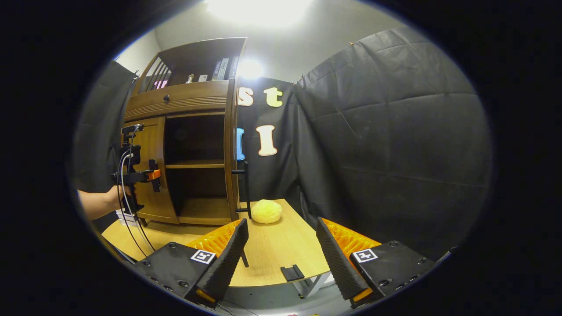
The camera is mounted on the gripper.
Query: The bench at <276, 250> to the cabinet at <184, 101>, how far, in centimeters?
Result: 76.8 cm
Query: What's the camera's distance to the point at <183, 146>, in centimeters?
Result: 67.6 cm
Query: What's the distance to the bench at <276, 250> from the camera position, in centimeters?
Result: 47.7 cm
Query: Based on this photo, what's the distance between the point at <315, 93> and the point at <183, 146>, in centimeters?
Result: 105.9 cm
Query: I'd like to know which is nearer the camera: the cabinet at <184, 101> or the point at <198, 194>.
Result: The cabinet at <184, 101>
